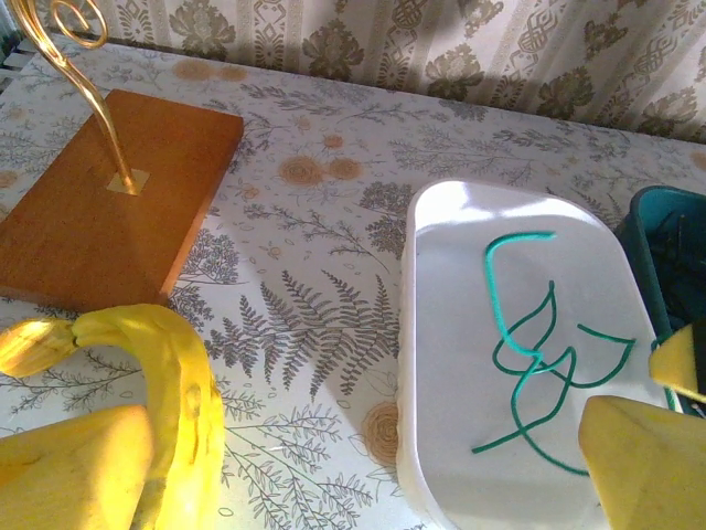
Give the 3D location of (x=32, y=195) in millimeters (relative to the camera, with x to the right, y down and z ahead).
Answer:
(-233, -50, 306)

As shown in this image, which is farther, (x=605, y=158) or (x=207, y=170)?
(x=605, y=158)

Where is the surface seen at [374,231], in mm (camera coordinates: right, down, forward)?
(15, -29, 367)

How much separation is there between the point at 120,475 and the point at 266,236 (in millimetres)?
269

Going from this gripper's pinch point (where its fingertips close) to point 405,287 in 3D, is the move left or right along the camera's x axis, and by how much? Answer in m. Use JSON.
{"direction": "right", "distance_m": 0.028}

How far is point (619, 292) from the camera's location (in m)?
0.30

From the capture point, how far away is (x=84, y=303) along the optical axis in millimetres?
270

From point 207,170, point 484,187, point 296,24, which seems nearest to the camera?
point 484,187

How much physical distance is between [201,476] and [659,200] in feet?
1.33

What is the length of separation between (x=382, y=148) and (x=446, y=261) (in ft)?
0.47

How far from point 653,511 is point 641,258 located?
295mm

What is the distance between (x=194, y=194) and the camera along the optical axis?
33.4 cm

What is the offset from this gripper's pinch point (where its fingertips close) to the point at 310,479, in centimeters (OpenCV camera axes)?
(-2.9, 9.1, 15.6)

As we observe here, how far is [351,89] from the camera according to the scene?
478 millimetres

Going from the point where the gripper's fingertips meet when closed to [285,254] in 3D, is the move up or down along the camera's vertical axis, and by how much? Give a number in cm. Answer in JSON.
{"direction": "up", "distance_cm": 4.3}

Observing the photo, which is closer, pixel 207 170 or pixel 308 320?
pixel 308 320

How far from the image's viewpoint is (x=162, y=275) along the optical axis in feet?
0.95

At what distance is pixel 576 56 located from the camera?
47.6cm

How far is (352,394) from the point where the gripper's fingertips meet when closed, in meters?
0.20

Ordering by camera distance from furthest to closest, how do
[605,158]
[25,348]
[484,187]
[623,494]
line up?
[605,158]
[484,187]
[25,348]
[623,494]

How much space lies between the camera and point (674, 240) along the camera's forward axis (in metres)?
0.40

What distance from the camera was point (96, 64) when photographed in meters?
0.43

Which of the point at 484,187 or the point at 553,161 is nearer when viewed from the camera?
the point at 484,187

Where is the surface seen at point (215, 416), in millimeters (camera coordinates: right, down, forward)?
(-74, 79, 224)

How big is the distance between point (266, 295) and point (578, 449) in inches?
9.43

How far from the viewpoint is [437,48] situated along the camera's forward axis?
0.47m

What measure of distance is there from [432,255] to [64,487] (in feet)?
1.03
